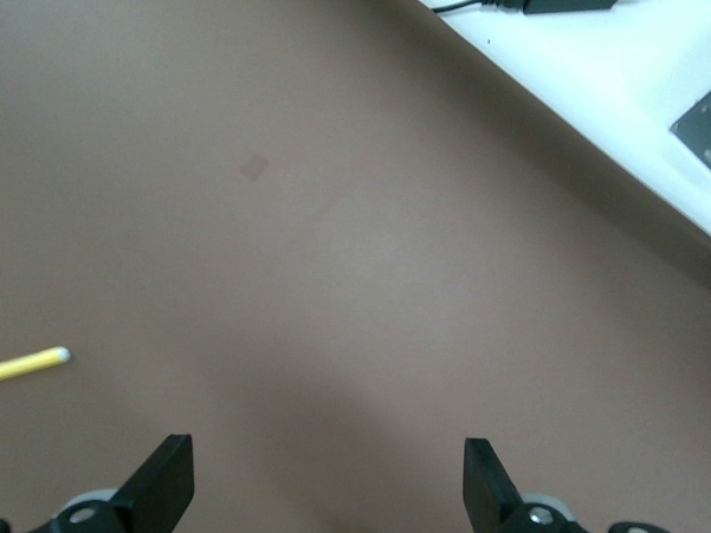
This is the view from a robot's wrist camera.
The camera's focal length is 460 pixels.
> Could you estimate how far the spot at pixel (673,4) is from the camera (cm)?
54.0 centimetres
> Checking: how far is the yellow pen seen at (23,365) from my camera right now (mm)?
511 millimetres
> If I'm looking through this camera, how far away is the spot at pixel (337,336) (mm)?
505 millimetres
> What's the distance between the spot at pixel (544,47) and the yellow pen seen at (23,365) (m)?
0.704 metres
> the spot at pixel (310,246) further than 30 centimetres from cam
yes
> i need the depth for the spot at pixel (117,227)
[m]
0.533 metres
